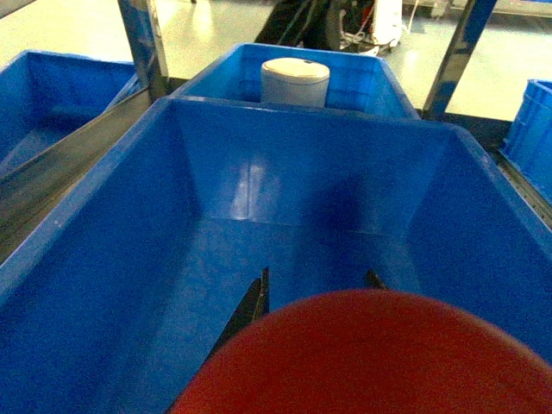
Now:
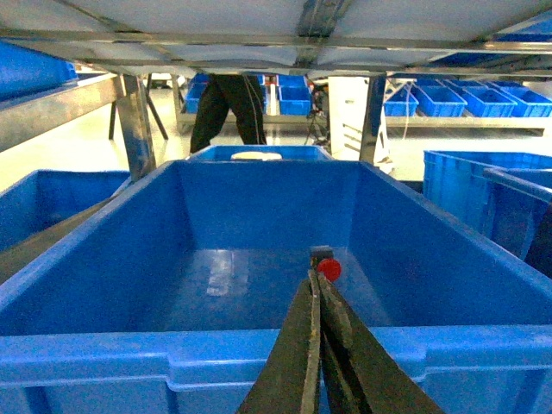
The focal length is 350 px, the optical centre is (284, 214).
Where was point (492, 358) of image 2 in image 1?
out of view
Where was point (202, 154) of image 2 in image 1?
[221, 65]
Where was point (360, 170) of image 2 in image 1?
[451, 140]
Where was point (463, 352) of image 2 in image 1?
out of view
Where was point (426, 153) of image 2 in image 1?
[531, 84]
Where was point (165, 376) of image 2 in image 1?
out of view
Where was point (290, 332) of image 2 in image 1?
on the gripper
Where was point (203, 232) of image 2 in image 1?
[210, 196]
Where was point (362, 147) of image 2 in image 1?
[444, 70]
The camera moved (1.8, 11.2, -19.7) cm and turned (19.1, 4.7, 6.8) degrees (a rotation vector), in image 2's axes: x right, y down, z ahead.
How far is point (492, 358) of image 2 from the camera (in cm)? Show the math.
Same point in image 1: out of view, so can't triangulate
Depth ~ 17.1 cm
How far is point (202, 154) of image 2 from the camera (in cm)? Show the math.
Same point in image 1: (221, 65)
Lens distortion: small
Without the rotation = (221, 65) rotated by (-19.1, -4.7, -6.8) degrees = (187, 197)
Parallax in y = 197 - 154 = 43 px
Pixels from centre = 197 - 214 = -17 px
Depth = (focal length * move down - pixels from centre * move ahead) / parallax = (350 * 11.2 - (-17) * (-19.7)) / 43 = (3920 - 334.9) / 43 = 3585.1 / 43 = 83.4 cm
